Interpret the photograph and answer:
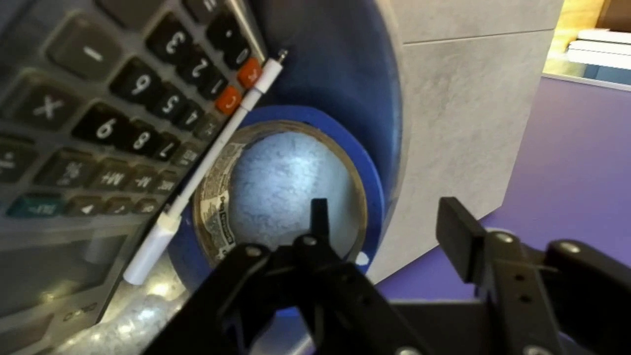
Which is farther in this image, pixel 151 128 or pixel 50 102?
pixel 151 128

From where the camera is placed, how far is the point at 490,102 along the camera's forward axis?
0.351m

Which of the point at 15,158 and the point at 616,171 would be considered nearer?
the point at 15,158

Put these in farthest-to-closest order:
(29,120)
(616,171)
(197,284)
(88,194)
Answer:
(616,171)
(197,284)
(88,194)
(29,120)

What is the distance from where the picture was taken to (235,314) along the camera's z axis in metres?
0.093

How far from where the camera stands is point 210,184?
171mm

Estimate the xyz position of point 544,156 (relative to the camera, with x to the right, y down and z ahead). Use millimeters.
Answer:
(361, -36, 578)

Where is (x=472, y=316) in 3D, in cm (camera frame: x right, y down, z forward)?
(3.9, 3.4, 9.1)

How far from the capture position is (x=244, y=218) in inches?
7.57

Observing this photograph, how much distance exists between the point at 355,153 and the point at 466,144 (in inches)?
9.22

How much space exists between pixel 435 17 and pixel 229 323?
249 millimetres

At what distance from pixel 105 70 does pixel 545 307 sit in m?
0.114

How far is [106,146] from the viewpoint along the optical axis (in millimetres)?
98

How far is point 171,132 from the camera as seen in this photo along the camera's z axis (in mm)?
121

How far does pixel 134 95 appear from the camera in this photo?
9.3cm

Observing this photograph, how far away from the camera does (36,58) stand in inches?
2.62

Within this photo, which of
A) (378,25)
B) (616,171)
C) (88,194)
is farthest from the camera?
(616,171)

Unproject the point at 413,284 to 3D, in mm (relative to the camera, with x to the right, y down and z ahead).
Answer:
(98, 109, 372)

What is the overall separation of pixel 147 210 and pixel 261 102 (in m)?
0.069

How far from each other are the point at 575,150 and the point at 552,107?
6.41 inches

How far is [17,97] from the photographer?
0.068m

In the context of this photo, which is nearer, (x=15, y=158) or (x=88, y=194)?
(x=15, y=158)

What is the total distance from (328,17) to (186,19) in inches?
2.34
